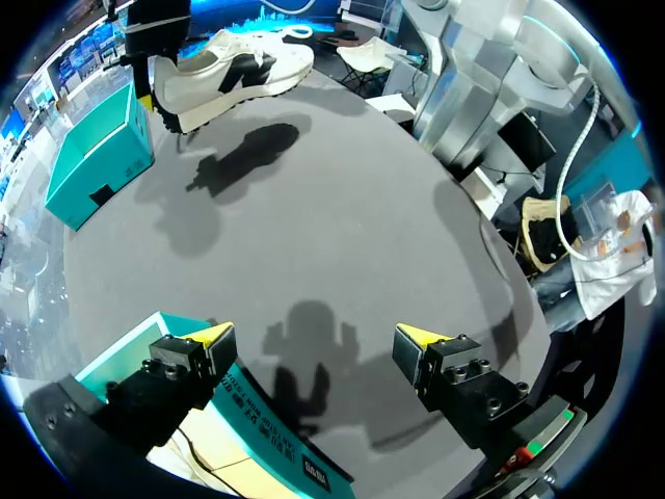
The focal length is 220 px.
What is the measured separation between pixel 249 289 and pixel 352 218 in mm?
211

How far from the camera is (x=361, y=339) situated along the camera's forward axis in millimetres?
313

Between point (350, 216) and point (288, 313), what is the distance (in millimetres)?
197

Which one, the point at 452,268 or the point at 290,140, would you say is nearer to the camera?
the point at 452,268

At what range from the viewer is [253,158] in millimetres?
409

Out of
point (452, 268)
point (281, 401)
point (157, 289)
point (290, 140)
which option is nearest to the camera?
point (281, 401)

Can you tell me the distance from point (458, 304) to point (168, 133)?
2.598 ft

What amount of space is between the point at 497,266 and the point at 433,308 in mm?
227

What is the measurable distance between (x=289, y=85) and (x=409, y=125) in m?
0.879

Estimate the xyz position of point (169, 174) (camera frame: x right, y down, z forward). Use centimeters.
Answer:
(-34.0, -16.4, 37.2)

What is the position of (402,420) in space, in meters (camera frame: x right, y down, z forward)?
(0.128, 0.284, 0.266)

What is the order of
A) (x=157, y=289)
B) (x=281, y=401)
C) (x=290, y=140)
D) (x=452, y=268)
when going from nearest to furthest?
(x=281, y=401) < (x=157, y=289) < (x=452, y=268) < (x=290, y=140)

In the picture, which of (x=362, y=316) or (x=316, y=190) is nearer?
(x=362, y=316)

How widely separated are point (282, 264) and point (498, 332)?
1.538 feet

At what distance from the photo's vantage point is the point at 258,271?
12.97 inches

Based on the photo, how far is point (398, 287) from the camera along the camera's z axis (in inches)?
13.84

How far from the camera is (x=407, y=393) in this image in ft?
0.938

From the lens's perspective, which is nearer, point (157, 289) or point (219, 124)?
point (157, 289)

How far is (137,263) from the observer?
11.62 inches

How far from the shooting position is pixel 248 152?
1.361 feet

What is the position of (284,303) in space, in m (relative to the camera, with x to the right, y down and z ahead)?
(-0.062, 0.080, 0.318)

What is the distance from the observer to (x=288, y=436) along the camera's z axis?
21.7 cm

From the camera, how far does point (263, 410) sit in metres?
0.226
